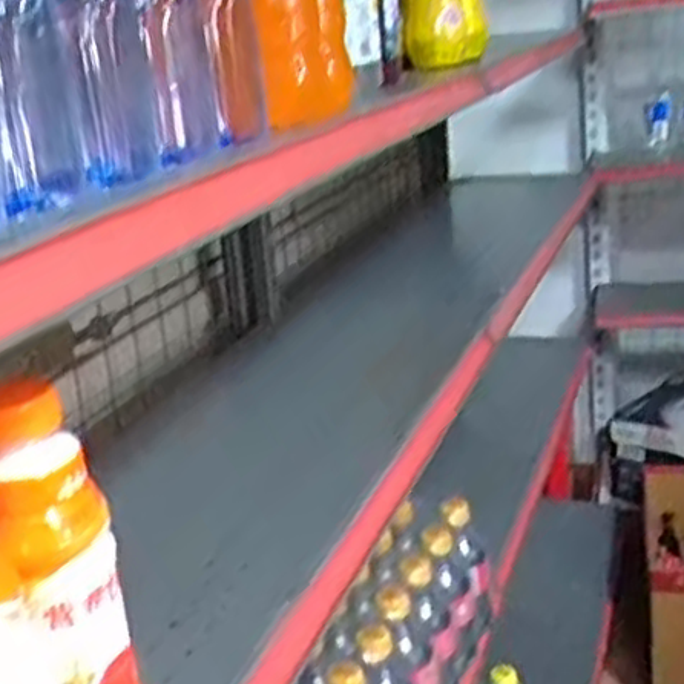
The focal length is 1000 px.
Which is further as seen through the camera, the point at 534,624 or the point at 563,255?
the point at 563,255

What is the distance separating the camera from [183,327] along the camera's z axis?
111.8 cm

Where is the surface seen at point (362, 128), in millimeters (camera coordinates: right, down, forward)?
(23, -243, 1140)

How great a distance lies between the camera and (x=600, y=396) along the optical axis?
2535 millimetres

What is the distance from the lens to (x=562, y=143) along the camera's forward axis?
234.9 centimetres

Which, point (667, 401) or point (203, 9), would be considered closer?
point (203, 9)

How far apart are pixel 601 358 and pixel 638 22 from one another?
0.808 meters

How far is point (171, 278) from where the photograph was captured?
3.513 ft

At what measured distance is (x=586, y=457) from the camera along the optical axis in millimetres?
2616

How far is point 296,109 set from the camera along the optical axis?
2.278 ft

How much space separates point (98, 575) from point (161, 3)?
0.967ft

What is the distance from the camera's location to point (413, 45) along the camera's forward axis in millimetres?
1127

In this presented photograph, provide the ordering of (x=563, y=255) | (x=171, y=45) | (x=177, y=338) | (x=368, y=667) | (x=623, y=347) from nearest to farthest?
(x=171, y=45) → (x=368, y=667) → (x=177, y=338) → (x=563, y=255) → (x=623, y=347)

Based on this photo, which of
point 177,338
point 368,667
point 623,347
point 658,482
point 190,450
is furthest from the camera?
point 623,347

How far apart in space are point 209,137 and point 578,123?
1.945m

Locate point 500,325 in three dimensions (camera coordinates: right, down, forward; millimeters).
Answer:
(189, -19, 1207)

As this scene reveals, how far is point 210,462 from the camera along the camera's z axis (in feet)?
5.502

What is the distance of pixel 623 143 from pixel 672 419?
710 millimetres

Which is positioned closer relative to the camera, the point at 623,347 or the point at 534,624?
the point at 534,624

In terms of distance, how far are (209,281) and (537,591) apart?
1.000 metres

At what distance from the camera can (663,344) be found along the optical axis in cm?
253.6

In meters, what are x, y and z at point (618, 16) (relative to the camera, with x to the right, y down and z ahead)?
(0.625, -0.737, 2.294)

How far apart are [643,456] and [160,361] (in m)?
1.404
